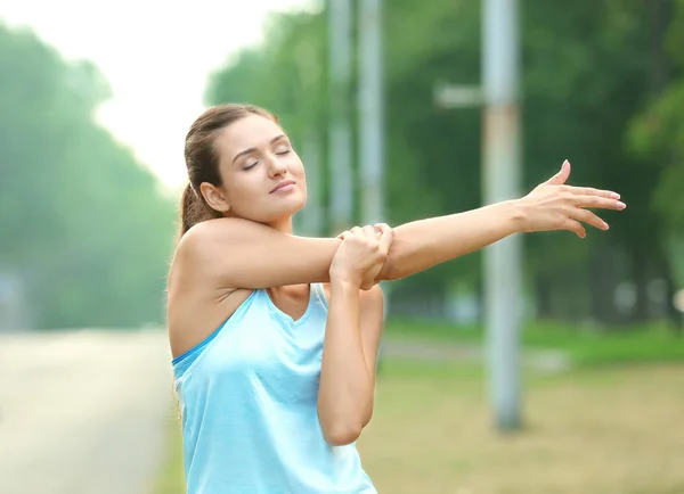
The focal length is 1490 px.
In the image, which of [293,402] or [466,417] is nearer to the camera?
[293,402]

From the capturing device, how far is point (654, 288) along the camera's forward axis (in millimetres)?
67125

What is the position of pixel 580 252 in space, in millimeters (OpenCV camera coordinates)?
(7941, 171, 49500)

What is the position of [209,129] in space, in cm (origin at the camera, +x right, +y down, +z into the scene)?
(-27, -24, 300)

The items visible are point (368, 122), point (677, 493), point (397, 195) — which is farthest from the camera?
point (397, 195)

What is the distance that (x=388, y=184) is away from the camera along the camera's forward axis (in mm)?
40719

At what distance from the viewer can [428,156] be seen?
118 ft

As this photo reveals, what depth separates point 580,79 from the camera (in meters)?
33.1

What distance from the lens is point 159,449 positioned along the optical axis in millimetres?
14719

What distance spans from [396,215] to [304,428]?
42.1 meters

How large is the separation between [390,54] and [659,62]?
22.0 feet

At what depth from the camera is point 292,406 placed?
9.23 feet

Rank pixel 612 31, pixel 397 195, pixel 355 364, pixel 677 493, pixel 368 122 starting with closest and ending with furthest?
pixel 355 364
pixel 677 493
pixel 368 122
pixel 612 31
pixel 397 195

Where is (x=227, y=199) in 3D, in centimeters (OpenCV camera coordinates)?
(-23, -10, 301)

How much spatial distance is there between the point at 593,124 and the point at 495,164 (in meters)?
18.7

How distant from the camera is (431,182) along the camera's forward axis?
36.5 m

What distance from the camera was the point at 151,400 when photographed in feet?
72.2

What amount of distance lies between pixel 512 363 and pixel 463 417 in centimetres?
104

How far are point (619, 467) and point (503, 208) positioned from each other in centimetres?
941

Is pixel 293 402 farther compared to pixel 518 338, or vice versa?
pixel 518 338

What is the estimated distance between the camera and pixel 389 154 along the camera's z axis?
3772 cm

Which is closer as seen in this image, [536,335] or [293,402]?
[293,402]

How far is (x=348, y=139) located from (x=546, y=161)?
5.16 m
